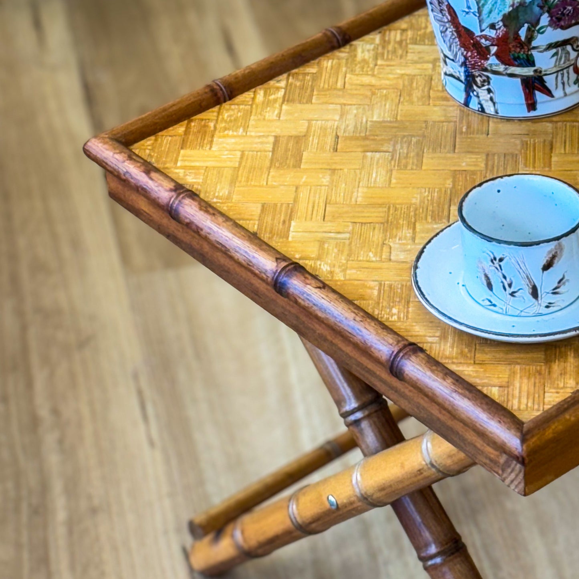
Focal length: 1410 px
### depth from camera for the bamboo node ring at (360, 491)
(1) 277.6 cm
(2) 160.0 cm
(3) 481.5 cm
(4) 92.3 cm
4

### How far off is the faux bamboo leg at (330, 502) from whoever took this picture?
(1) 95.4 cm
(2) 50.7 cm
1

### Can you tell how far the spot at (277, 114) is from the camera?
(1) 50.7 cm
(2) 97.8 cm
2

